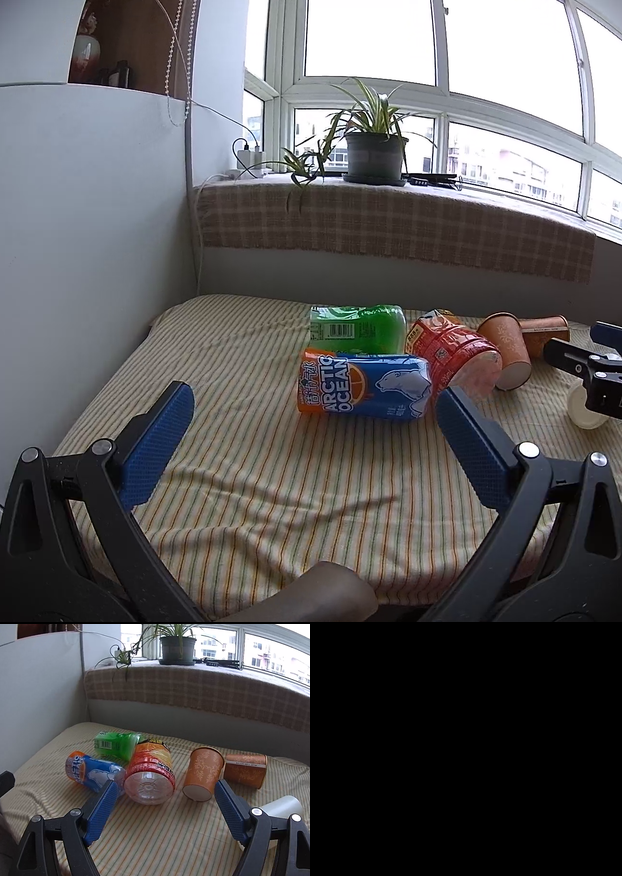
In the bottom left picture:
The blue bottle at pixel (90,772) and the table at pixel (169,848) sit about 17.8 centimeters from each other.
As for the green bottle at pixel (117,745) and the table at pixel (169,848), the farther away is the green bottle.
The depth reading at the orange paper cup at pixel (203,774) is 23.7 centimeters.
